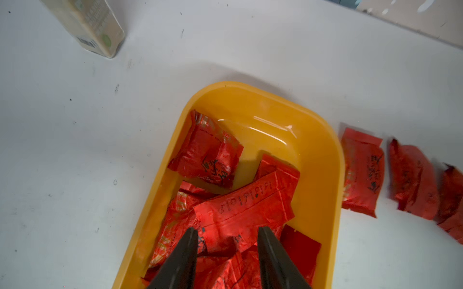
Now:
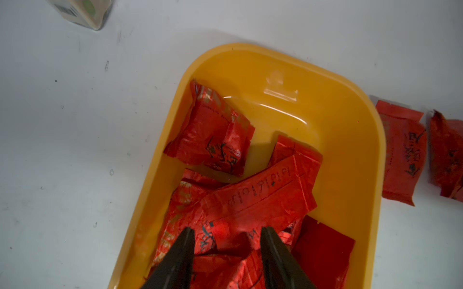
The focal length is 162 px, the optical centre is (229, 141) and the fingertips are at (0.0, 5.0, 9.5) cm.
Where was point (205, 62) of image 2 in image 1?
[203, 95]
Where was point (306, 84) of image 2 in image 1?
[286, 114]
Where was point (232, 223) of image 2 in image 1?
[220, 229]
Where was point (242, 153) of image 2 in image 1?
[231, 168]
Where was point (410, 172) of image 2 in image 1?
[372, 188]
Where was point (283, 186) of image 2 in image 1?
[265, 198]
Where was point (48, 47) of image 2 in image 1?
[66, 70]
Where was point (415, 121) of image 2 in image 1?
[376, 145]
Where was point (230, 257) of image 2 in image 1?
[218, 258]
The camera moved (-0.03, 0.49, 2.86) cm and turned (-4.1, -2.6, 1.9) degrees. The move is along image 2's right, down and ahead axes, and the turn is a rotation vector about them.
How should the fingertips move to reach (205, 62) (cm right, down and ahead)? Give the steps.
Same point in image 1: (203, 95)
Lens distortion: small
Corrected for the turn = (203, 95) rotated by (4.1, 2.6, -1.9) degrees = (208, 83)
Disparity in y = 83 − 62 = 21 px
Pixels from centre = 83 − 141 = -58 px
Depth = (focal length × move down − pixels from centre × move ahead) / disparity = (162 × 0.49 − (-58) × 2.86) / 21 = (79.38 − (-165.88)) / 21 = 245.26 / 21 = 11.7 cm
Right of the camera ≈ -1.7 cm
Down from the camera ≈ -5.3 cm
Offset = (right, down, depth) − fingertips = (-1.7, -5.3, 11.7) − (0.0, 5.0, 9.5) = (-1.7, -10.3, 2.2) cm
Between the fingers? no
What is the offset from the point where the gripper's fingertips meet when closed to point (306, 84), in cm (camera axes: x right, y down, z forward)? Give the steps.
Same point in image 1: (286, 114)
Lens distortion: small, but non-square pixels can throw off triangulation
Depth ≈ 14.5 cm
Right of the camera ≈ 6.9 cm
Down from the camera ≈ -4.8 cm
Offset = (right, down, depth) − fingertips = (6.9, -4.8, 14.5) − (0.0, 5.0, 9.5) = (6.9, -9.8, 5.0) cm
Between the fingers? no
